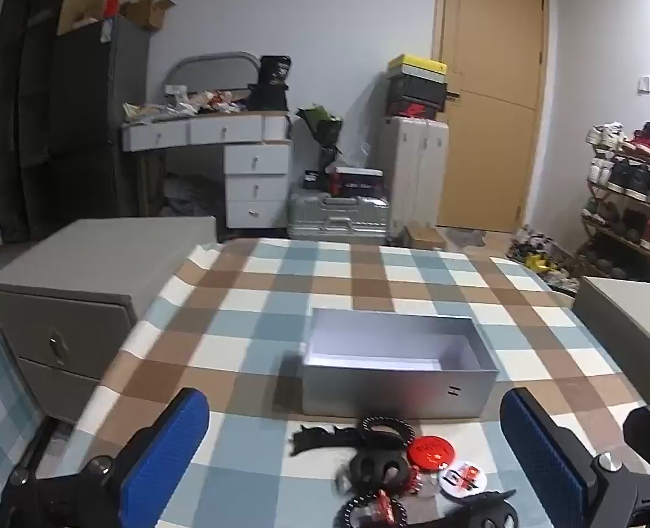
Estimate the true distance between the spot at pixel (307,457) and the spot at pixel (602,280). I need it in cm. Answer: Measured point to point, the spot at pixel (307,457) and the spot at pixel (602,280) are 65.1 centimetres apart.
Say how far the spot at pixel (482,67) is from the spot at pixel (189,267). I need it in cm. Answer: The spot at pixel (189,267) lies at a distance from the spot at pixel (482,67) of about 233.9 centimetres.
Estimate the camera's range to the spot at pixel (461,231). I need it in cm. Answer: The range from the camera to the spot at pixel (461,231) is 234.7 centimetres.
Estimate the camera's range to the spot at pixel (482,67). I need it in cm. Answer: The camera's distance to the spot at pixel (482,67) comes out to 192.3 centimetres.
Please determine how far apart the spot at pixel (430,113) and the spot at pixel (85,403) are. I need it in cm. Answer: Measured in 3D, the distance from the spot at pixel (430,113) to the spot at pixel (85,403) is 194.0 centimetres.
